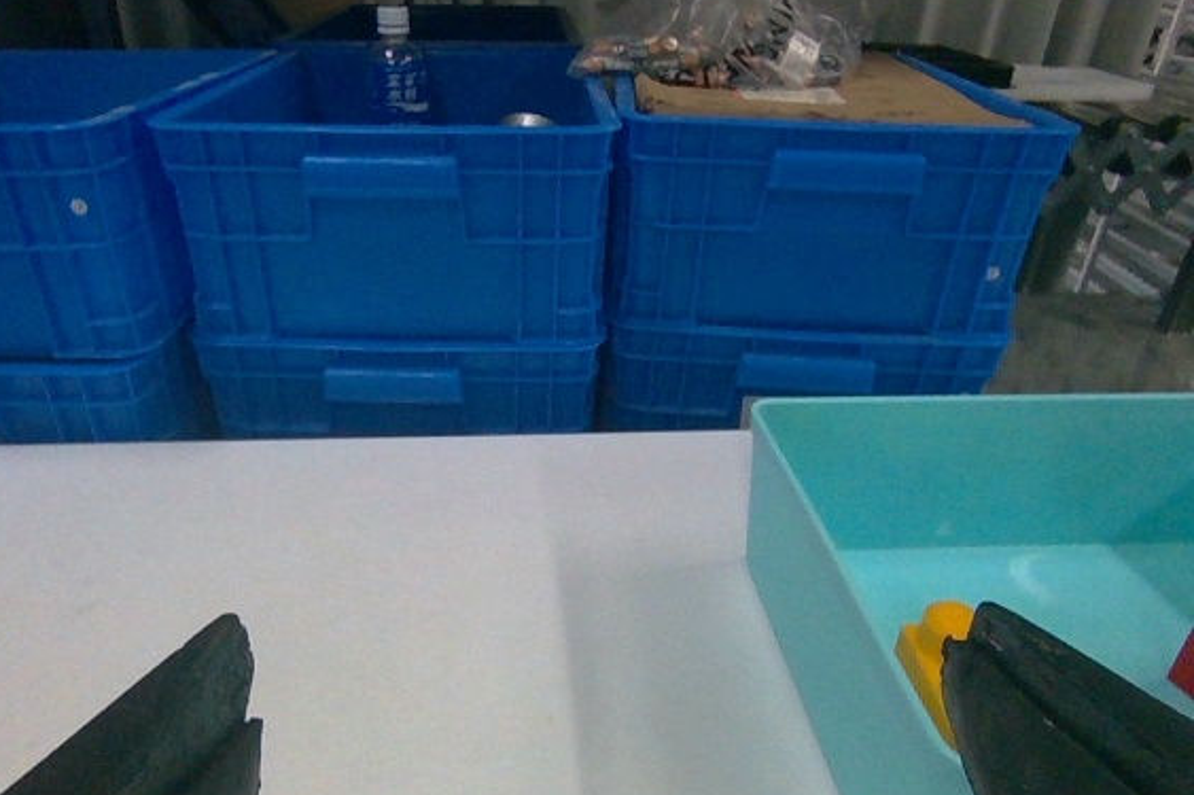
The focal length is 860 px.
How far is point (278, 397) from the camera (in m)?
0.66
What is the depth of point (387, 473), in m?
0.57
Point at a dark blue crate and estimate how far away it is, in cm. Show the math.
Pixel: (276, 389)
Endpoints: (210, 385), (591, 391)
Size in the image = sqrt((591 - 210)^2 + (391 - 385)^2) = 381 px
True size: about 29.2 cm
Depth = focal length * true size / size in the image = 860 * 29.2 / 381 = 65.9 cm
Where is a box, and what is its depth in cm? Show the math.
Pixel: (696, 378)
Endpoints: (610, 375), (981, 388)
Size in the image = sqrt((981 - 610)^2 + (388 - 375)^2) = 371 px
True size: about 29.5 cm
Depth = focal length * true size / size in the image = 860 * 29.5 / 371 = 68.4 cm
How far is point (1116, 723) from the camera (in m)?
0.08
